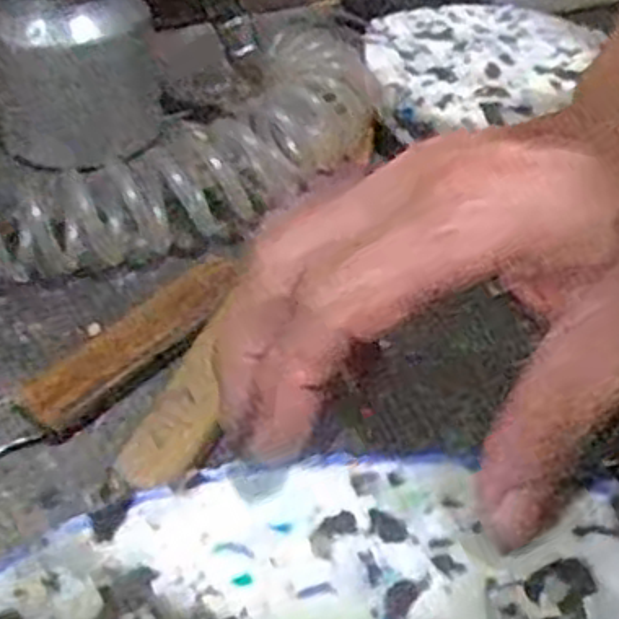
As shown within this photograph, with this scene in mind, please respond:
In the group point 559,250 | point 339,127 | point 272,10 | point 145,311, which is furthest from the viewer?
point 272,10

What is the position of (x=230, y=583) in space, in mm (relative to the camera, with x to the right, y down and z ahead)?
(-19, 65, 245)

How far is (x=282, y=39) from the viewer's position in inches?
24.46

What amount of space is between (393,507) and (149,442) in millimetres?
200

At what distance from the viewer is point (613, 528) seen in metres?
0.254

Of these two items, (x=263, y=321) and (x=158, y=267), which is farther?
(x=158, y=267)

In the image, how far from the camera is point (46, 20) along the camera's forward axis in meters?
0.566

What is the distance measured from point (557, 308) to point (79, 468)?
0.283 metres

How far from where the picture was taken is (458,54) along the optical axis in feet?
2.097

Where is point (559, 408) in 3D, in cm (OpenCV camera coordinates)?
(5.9, 2.3, 23.9)

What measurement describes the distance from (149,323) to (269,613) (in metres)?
0.290

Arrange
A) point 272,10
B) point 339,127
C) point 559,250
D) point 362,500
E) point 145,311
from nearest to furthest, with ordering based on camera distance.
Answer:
point 559,250, point 362,500, point 145,311, point 339,127, point 272,10

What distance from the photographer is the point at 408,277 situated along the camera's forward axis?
0.231 metres

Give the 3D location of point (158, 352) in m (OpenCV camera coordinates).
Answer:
(-0.074, 0.021, 0.498)

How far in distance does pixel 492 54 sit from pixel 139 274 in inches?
10.56

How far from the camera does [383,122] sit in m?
0.636

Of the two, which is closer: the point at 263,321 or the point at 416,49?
the point at 263,321

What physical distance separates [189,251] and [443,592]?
1.158ft

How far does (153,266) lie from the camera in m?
0.561

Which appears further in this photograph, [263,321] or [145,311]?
[145,311]

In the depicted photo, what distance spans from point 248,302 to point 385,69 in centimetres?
39.6

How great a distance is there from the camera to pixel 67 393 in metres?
0.478

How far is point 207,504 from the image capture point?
262mm
